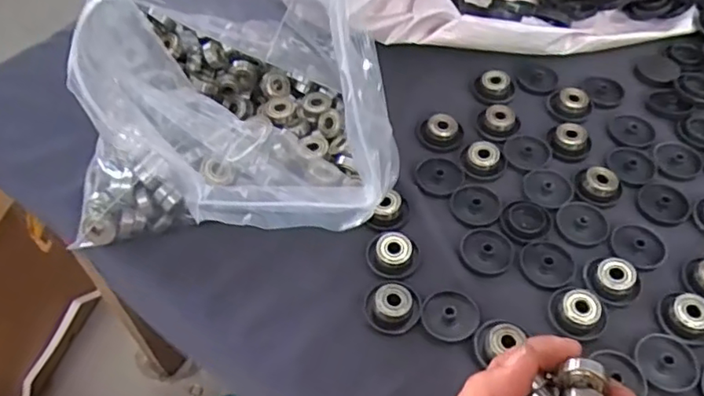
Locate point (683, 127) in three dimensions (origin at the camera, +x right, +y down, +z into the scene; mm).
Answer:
(250, -53, 449)

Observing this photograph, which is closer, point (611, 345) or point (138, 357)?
point (611, 345)

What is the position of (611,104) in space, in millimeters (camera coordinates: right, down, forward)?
(205, -74, 472)

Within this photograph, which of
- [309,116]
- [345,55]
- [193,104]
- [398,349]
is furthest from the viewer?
[309,116]

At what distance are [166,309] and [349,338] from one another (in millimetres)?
116

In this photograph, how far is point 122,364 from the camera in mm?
848

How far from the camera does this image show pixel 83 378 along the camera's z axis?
2.768 ft

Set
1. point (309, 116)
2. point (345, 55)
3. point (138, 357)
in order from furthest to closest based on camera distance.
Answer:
point (138, 357) → point (309, 116) → point (345, 55)

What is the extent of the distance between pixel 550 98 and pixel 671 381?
0.228 meters

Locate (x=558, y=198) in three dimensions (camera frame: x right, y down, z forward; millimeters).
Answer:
(141, 0, 409)

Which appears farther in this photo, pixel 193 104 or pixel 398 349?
pixel 193 104

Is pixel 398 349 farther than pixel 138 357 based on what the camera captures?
No

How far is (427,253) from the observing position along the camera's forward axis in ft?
1.263

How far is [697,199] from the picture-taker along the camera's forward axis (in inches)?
15.80

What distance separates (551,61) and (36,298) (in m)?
0.699

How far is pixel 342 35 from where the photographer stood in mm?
312

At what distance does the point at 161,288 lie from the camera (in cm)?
37.8

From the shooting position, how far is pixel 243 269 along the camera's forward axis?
0.372m

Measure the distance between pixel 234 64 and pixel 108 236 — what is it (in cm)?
15.5

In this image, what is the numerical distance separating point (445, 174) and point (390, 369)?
0.492ft

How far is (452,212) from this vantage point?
0.406 metres

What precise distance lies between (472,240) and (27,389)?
0.702 meters

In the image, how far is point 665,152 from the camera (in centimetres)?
43.3
